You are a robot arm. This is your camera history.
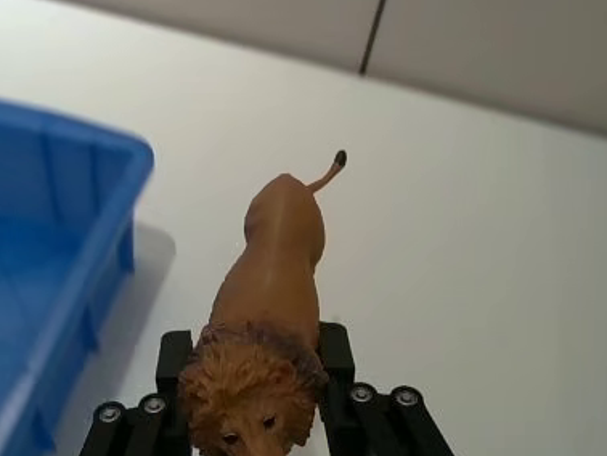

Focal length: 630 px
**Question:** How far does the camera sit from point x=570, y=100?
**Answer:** 44.9 cm from the camera.

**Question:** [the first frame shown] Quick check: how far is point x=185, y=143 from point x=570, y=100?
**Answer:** Just about 26.6 cm.

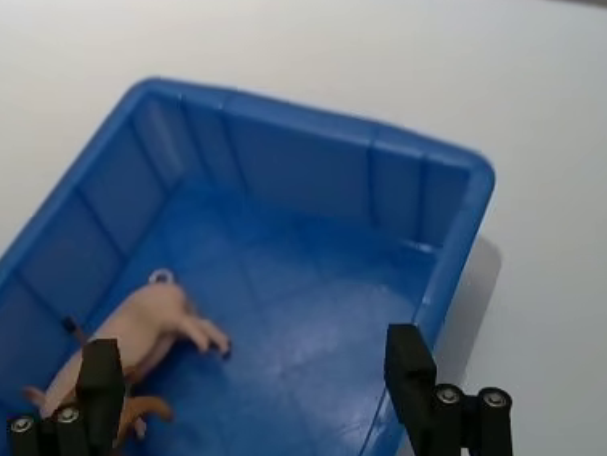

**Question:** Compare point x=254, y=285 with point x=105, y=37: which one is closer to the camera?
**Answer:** Point x=254, y=285 sits closer.

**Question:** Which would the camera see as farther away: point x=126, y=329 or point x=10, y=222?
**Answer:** Point x=10, y=222 lies farther out.

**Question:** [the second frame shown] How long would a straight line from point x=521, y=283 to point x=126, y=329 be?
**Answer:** 18.4 cm

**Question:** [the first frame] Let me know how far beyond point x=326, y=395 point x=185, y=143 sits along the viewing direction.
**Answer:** Approximately 23.3 cm.

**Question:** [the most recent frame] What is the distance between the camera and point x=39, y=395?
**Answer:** 28.1 cm or so.

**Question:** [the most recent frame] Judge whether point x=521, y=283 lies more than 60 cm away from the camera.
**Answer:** no

